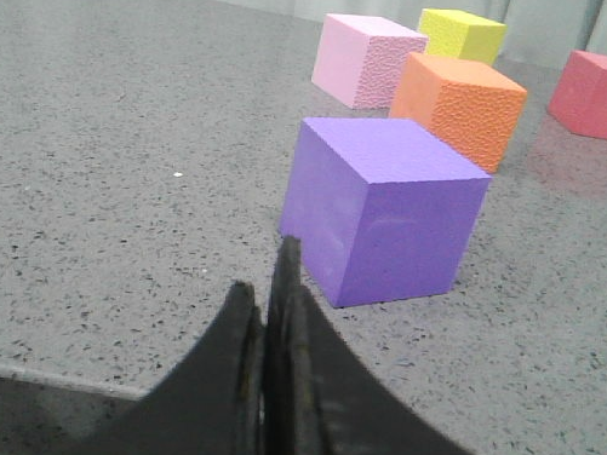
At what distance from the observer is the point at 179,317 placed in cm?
22.3

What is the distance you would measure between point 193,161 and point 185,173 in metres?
0.017

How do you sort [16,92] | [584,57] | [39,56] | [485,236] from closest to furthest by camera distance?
[485,236]
[16,92]
[39,56]
[584,57]

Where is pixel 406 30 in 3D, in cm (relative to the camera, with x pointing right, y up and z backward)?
(8.4, 16.0, -48.1)

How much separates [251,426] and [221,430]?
0.021 meters

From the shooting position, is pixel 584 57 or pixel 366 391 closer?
pixel 366 391

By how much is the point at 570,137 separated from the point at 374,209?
0.363 m

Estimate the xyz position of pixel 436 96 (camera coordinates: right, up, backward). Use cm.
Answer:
(8.3, 8.2, -37.0)

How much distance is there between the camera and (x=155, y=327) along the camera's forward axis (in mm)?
216

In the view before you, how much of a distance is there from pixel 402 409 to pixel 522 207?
31.8 cm

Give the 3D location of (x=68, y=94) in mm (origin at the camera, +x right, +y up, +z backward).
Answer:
(-155, 87, -382)

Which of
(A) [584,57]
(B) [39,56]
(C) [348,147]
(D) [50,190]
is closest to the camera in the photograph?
(C) [348,147]

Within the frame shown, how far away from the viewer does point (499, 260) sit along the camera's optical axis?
12.16 inches

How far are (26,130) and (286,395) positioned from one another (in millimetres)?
292

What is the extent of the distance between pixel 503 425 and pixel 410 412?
151 millimetres

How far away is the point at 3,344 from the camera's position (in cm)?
19.5

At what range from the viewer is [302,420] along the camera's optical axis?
76 mm

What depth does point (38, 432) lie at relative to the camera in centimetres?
19.5

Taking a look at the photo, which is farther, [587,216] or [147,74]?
[147,74]

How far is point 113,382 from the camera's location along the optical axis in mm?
191

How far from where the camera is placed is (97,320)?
21.3cm

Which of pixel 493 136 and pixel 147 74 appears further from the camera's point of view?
pixel 147 74

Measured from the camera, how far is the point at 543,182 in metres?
0.416
